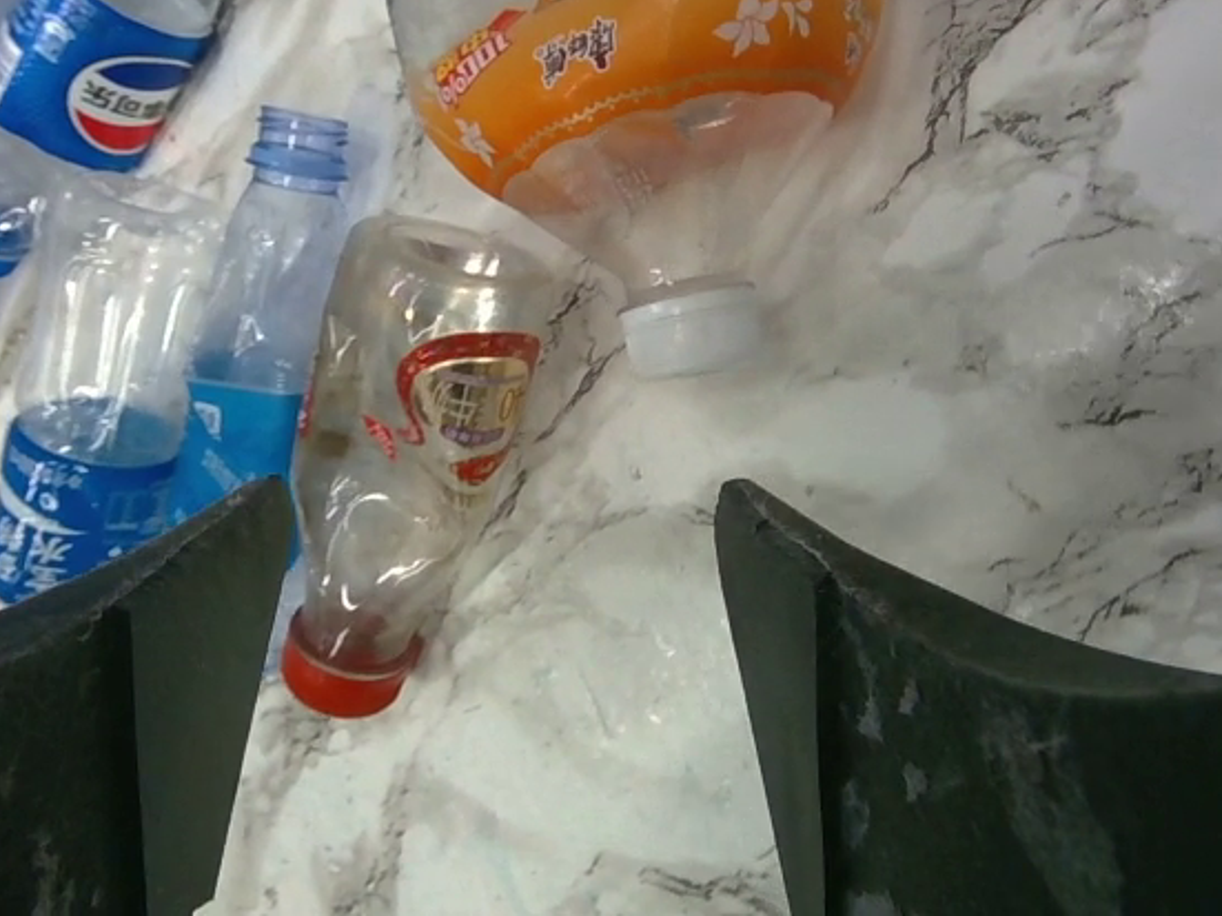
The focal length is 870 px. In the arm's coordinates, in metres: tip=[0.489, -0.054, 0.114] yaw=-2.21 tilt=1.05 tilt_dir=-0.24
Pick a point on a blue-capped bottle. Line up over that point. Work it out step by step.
Blue-capped bottle: pixel (78, 78)
Spot straight below the gripper: (724, 479)
Gap right in the picture ≈ -0.234 m
Gap up in the picture ≈ 0.152 m
Picture right, in the arm's axes = (cos(yaw), sin(yaw)) = (cos(-2.21), sin(-2.21)) = (-0.597, -0.803)
Picture up, in the arm's axes = (-sin(yaw), cos(yaw)) = (0.803, -0.597)
Move = gap right × picture right + gap up × picture up = -0.234 × (-0.597, -0.803) + 0.152 × (0.803, -0.597) = (0.262, 0.097) m
New position = tip + move = (0.489, -0.054) + (0.262, 0.097) = (0.751, 0.043) m
Distance to move = √(0.262² + 0.097²) = 0.279 m
Lined up already (within 0.02 m)? 0.279 ≥ 0.02, so no
